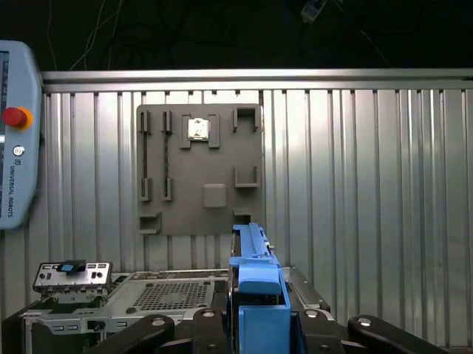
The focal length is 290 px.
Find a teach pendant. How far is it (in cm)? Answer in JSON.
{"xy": [15, 133], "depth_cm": 44.7}
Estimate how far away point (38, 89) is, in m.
0.455
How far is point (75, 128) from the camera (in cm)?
48.6
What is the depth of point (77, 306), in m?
0.350
